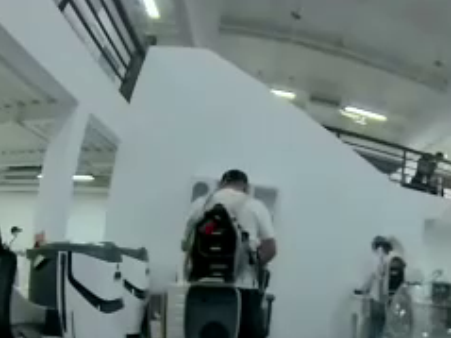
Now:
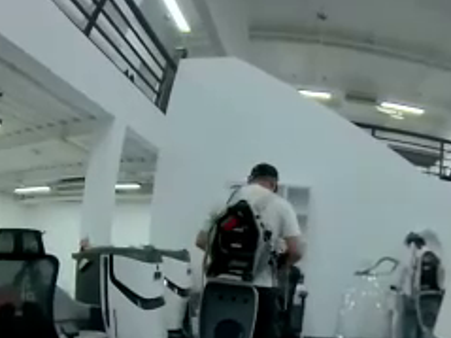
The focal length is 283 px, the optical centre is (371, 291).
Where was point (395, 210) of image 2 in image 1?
[359, 215]
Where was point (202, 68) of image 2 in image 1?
[173, 58]
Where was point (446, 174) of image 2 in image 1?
[407, 182]
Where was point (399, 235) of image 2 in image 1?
[365, 239]
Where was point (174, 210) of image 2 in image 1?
[131, 207]
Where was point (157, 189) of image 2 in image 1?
[114, 183]
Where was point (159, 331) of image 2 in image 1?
[118, 336]
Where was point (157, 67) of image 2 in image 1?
[125, 52]
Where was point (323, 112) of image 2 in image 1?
[294, 113]
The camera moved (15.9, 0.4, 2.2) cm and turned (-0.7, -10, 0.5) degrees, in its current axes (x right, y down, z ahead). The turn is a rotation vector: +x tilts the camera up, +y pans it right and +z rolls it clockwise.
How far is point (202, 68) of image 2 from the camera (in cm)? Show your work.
Same point in image 1: (173, 58)
Lens distortion: too large to triangulate
Depth ≈ 253.9 cm
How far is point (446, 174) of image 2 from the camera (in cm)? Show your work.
Same point in image 1: (407, 182)
Lens distortion: too large to triangulate
Depth ≈ 500.5 cm
